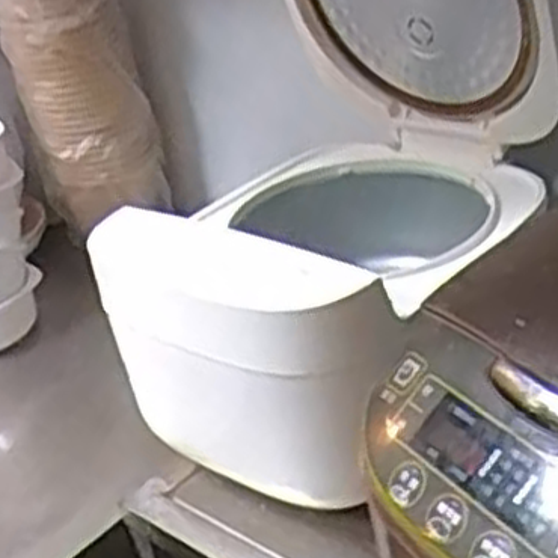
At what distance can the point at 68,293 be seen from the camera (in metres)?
1.202

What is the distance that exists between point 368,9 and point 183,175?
0.396m

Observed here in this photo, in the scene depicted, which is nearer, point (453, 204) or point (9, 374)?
point (453, 204)

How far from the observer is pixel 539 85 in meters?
0.792

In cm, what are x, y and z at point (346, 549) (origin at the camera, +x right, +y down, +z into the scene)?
(4.6, 18.6, 71.7)

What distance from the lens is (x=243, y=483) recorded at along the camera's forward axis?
733 millimetres

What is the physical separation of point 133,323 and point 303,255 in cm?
13.8

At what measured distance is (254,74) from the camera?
3.569 ft

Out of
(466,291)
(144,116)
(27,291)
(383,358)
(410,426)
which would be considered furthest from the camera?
(144,116)

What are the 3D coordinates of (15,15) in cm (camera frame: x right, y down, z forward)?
(-25.6, -25.6, 105.5)

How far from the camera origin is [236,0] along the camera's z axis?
1086mm

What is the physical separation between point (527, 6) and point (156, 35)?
1.686 feet

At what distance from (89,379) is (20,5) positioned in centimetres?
38.5

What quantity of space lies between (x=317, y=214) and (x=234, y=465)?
0.311m

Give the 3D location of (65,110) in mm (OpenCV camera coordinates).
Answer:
(-223, -176, 1127)

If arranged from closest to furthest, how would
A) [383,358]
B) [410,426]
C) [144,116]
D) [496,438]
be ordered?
1. [496,438]
2. [410,426]
3. [383,358]
4. [144,116]

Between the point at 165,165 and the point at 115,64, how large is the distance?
121 mm

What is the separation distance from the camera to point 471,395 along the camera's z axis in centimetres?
50.0

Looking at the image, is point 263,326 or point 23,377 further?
point 23,377

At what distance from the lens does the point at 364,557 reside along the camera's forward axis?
708mm

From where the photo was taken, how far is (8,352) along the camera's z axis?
1.108 m

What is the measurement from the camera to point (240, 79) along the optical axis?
3.630ft

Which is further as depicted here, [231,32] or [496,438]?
[231,32]
